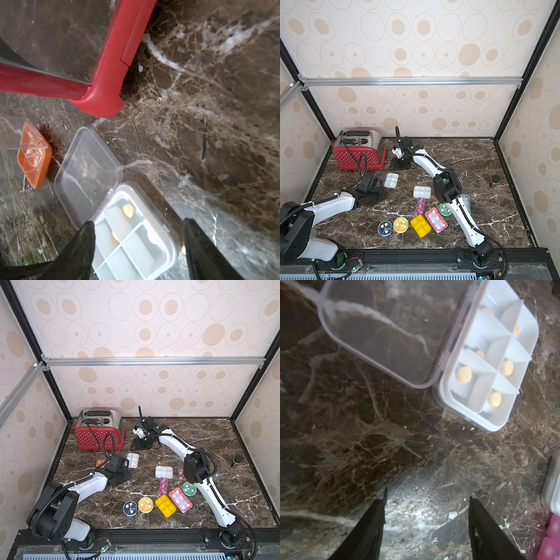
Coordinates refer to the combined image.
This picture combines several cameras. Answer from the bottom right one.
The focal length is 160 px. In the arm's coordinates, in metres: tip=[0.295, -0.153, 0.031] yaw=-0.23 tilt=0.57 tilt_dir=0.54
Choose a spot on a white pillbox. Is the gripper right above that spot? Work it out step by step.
White pillbox: at (489, 365)
Where the gripper would land: (412, 491)
Offset right in the picture ≈ 0.047 m
Offset up in the picture ≈ 0.084 m
Picture right, in the arm's axes = (cos(yaw), sin(yaw)) = (cos(-0.23), sin(-0.23)) = (0.974, -0.228)
Picture up, in the arm's axes = (-sin(yaw), cos(yaw)) = (0.228, 0.974)
Move = offset right * picture right + offset up * picture up = 0.047 * (0.974, -0.228) + 0.084 * (0.228, 0.974) = (0.065, 0.071) m
New position = tip + move = (0.295, -0.153) + (0.065, 0.071) = (0.360, -0.082) m
Length of the move = sqrt(0.065^2 + 0.071^2) = 0.096 m
Lined up (within 0.02 m)? 0.096 >= 0.02, so no
